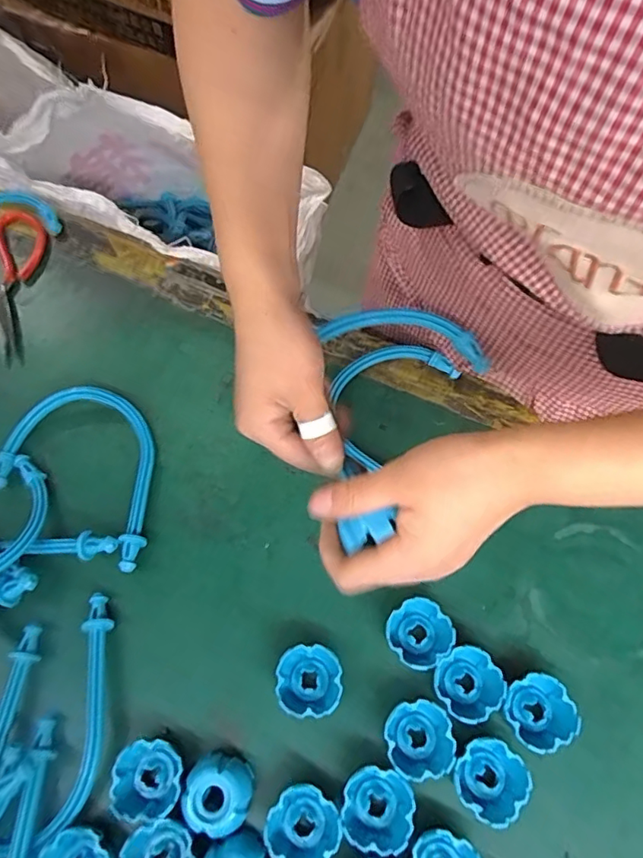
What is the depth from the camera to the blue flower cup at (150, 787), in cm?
38.0
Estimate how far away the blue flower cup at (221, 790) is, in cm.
37.3
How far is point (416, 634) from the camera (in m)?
0.403
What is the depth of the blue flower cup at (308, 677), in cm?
40.6
